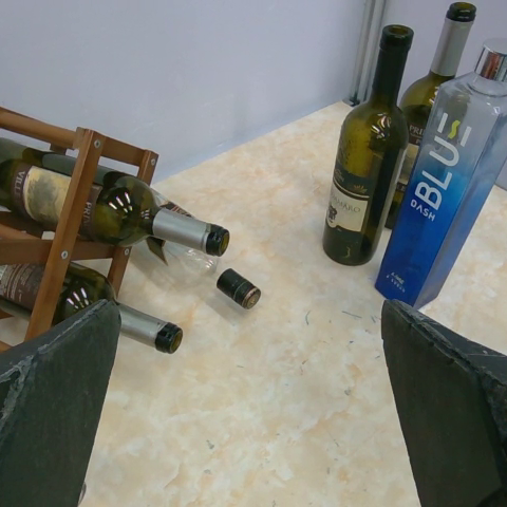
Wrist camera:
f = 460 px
Q1. From which side of the photo should a sideways-moving cover start so that the black cap at (232, 284) stays visible longer than the green wine bottle at (124, 217), right or left?
A1. left

Q2. Which way, right or left in the camera view, would the green wine bottle at (124, 217) need to slide to close the horizontal gap with the black cap at (232, 284)?
A2. right

